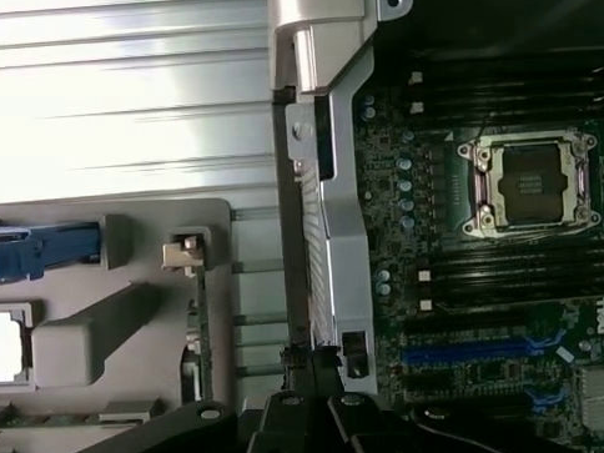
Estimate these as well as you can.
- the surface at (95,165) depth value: 36.0 cm.
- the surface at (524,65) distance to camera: 35.0 cm.
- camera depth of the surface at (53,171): 35.9 cm.
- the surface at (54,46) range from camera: 35.4 cm.
